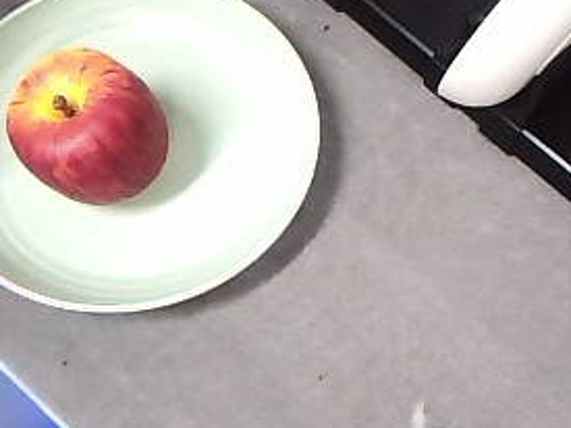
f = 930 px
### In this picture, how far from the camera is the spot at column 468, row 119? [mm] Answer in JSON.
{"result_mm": 526}

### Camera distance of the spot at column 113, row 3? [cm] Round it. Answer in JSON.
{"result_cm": 55}

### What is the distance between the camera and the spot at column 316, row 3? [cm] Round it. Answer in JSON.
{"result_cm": 57}

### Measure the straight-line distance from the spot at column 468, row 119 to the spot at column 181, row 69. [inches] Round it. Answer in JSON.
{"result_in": 6}

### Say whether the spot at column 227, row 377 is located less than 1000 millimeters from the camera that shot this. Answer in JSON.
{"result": true}

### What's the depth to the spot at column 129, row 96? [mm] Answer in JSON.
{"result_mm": 473}

